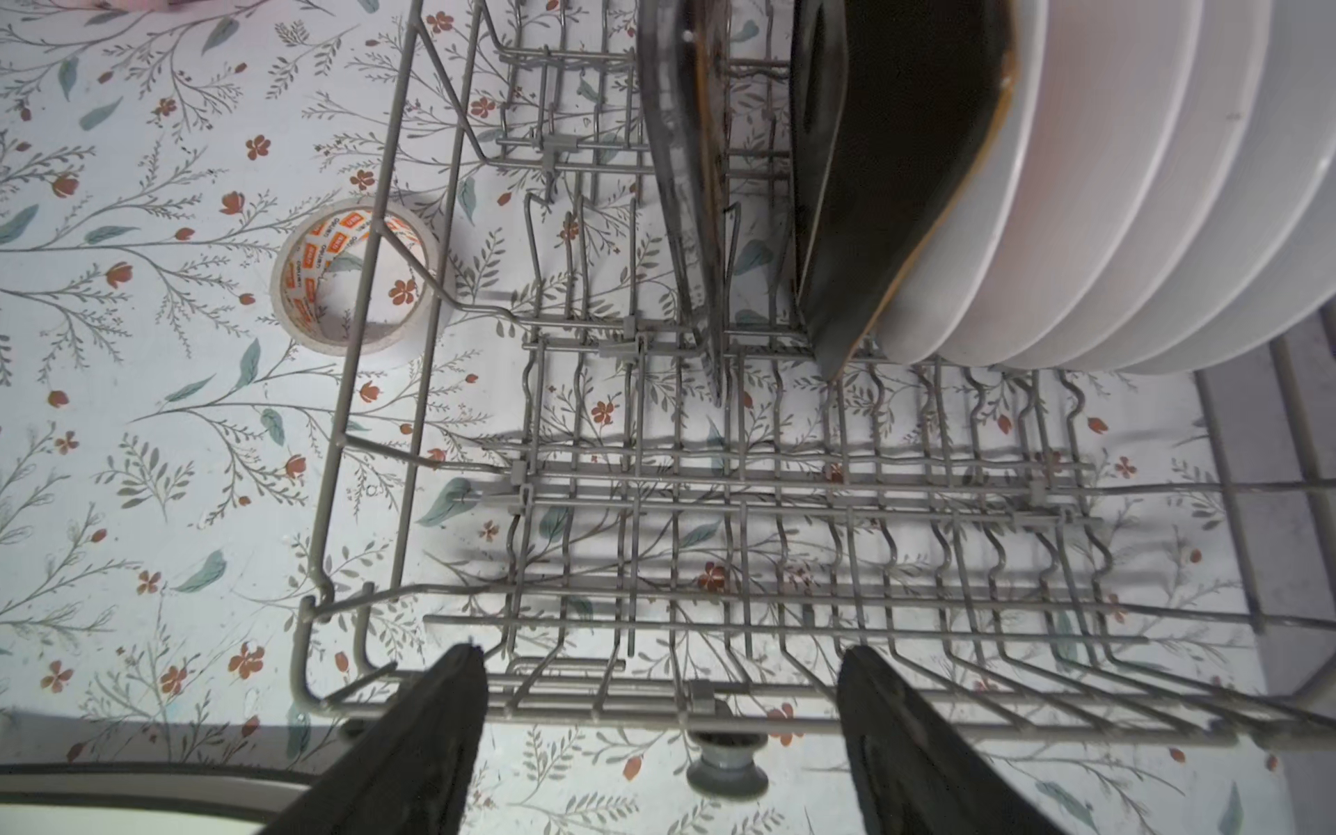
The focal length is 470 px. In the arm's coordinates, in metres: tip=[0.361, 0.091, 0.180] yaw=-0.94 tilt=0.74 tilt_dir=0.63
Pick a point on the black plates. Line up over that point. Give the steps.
Black plates: at (889, 145)
Going straight down, the gripper lands at: (657, 593)
Offset right in the image: about 0.056 m
Offset up in the image: about 0.110 m
Image right, in the arm's axes = (cos(yaw), sin(yaw)) = (cos(-0.94), sin(-0.94)) = (0.590, -0.808)
Image up, in the arm's axes = (-sin(yaw), cos(yaw)) = (0.808, 0.590)
Move = offset right * image right + offset up * image up = 0.056 * (0.590, -0.808) + 0.110 * (0.808, 0.590) = (0.122, 0.020) m
Goal = tip + move = (0.361, 0.091) + (0.122, 0.020) = (0.483, 0.111) m
Distance to move = sqrt(0.122^2 + 0.020^2) = 0.124 m
Lined up before the move (within 0.02 m)? 0.124 >= 0.02, so no
